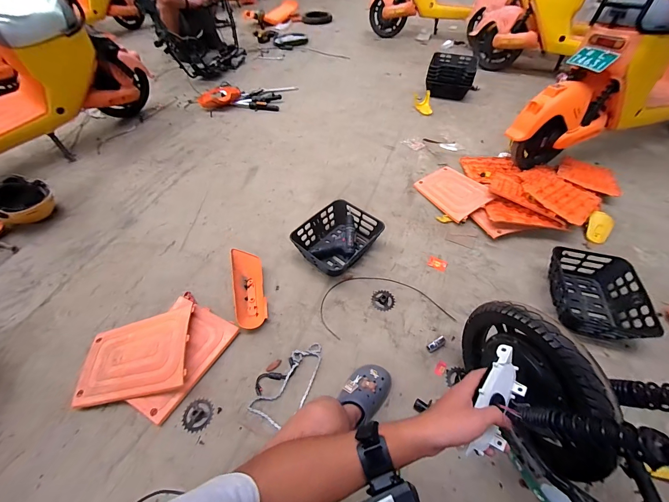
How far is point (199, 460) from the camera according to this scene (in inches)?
30.74

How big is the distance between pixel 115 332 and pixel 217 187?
82.4 centimetres

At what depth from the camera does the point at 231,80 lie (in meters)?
2.307

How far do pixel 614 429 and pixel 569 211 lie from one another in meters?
1.104

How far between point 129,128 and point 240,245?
4.463 feet

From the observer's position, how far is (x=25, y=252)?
121.1 cm

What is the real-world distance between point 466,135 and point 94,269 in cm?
209.7

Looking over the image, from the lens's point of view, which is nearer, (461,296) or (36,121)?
(461,296)

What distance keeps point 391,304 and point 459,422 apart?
2.339 ft

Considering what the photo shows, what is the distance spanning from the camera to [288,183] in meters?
1.516

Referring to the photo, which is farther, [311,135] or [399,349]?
[311,135]

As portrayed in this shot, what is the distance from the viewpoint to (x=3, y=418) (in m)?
0.847

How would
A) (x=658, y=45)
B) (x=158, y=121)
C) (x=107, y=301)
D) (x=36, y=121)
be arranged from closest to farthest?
1. (x=107, y=301)
2. (x=658, y=45)
3. (x=36, y=121)
4. (x=158, y=121)

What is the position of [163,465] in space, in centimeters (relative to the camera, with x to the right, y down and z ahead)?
(-46.0, 57.8, 77.4)

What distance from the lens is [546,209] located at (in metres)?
1.246

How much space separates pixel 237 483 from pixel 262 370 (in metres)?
0.622

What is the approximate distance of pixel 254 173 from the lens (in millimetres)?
1575

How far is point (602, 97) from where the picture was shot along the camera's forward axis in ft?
4.340

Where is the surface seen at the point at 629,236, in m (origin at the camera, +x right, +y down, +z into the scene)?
(1.351, -0.065, 1.316)

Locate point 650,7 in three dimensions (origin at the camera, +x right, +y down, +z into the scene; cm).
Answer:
(119.4, -91.8, 108.6)

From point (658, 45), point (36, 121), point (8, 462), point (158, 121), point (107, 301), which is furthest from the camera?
point (158, 121)

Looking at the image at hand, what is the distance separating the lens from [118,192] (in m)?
1.480

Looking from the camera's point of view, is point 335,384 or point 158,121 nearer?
point 335,384
